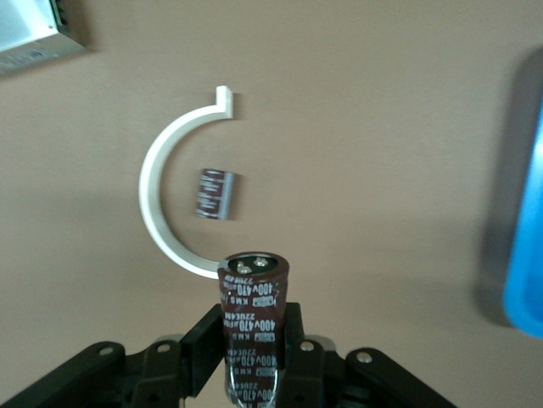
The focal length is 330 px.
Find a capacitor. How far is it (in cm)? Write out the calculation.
Pixel: (253, 320)
Edges: (223, 329), (282, 329)
Span in the image = 282 - 223 = 59 px
Real span ≈ 2.4 cm
Distance from the camera = focal length · real span / span in the image = 330 · 2.4 / 59 = 13.4 cm
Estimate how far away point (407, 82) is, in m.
0.31
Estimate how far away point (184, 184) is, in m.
0.34
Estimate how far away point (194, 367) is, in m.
0.11
